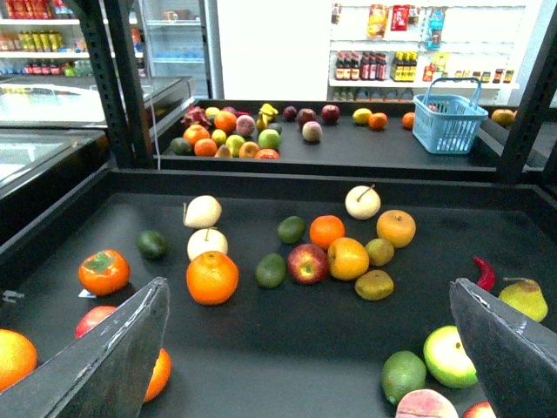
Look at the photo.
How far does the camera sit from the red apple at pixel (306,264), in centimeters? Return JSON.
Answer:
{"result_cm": 68.6}
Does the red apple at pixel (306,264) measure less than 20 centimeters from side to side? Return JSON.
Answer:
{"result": true}
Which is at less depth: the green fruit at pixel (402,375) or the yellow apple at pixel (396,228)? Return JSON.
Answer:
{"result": "green fruit"}
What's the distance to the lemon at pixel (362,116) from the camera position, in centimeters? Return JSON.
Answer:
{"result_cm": 200.7}
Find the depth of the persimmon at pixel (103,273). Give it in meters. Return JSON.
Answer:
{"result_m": 0.647}
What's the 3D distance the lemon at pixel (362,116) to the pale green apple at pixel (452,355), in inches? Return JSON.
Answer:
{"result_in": 67.2}
